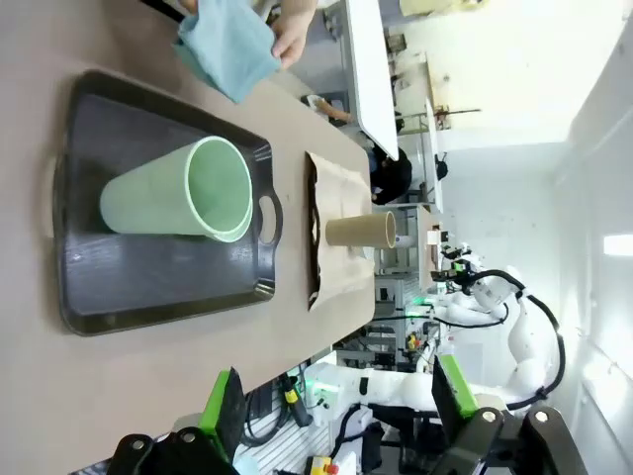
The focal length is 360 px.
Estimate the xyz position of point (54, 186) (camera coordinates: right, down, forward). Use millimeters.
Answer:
(-243, -53, 269)

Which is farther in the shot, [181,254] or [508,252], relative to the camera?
[508,252]

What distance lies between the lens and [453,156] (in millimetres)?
4220

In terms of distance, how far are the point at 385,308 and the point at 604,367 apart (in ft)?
8.415

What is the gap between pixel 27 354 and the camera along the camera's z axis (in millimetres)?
258

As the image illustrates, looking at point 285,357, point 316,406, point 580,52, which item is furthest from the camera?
point 580,52

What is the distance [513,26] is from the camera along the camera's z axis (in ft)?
11.472

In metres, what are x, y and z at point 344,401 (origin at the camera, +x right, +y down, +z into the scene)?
(0.090, 0.500, 1.063)

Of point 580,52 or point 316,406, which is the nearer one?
point 316,406

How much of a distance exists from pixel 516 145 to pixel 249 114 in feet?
13.827

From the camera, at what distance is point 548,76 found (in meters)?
3.462

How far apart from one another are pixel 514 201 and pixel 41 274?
4596 mm

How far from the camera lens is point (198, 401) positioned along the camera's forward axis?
476mm

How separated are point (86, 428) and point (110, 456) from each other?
0.052 metres

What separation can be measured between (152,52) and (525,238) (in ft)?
14.744

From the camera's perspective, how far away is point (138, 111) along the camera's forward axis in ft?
1.294

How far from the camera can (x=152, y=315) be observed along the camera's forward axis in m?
0.397

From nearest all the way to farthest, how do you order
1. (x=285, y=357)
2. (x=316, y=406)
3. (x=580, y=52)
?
(x=285, y=357) → (x=316, y=406) → (x=580, y=52)

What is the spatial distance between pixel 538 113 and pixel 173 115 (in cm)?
457.9

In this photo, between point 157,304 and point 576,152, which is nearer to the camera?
point 157,304

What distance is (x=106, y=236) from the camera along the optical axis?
14.05 inches

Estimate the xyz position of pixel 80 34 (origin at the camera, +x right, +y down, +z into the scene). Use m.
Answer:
(-0.276, -0.245, 0.304)

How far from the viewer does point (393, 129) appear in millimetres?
1687
